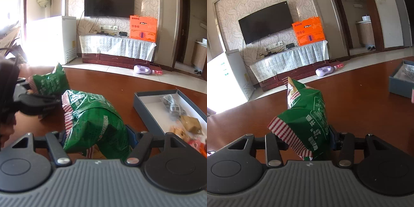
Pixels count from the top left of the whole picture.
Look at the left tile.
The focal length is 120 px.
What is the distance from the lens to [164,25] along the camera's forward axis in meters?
1.55

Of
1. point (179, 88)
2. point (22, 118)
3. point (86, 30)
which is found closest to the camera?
point (22, 118)

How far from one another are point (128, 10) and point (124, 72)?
3.734 feet

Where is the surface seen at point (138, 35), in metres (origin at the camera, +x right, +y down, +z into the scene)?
(0.529, -0.998, 1.515)

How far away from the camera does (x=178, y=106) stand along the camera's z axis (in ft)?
0.87

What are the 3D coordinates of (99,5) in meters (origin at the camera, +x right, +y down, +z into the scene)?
(-0.049, -1.745, 1.581)

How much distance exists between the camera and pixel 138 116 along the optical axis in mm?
292

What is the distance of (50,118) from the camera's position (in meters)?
0.27

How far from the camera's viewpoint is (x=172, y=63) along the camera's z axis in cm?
191.8

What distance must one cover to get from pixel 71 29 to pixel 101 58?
777 mm

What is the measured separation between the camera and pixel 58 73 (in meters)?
0.27

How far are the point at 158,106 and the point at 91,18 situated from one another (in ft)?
7.39

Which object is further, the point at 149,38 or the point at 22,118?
the point at 149,38

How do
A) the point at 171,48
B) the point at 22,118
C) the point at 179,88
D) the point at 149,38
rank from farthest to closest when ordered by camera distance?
the point at 171,48
the point at 149,38
the point at 179,88
the point at 22,118

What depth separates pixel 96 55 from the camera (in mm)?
1878

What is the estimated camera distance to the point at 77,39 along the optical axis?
2094 millimetres

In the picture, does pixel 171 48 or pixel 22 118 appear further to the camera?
pixel 171 48

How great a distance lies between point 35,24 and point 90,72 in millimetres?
1947

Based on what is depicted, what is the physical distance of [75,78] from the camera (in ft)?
1.48

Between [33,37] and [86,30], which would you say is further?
[86,30]

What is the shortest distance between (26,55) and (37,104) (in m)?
1.47

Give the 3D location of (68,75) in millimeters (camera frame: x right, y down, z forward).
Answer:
(-145, -117, 476)

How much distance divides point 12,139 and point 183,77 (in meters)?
2.39
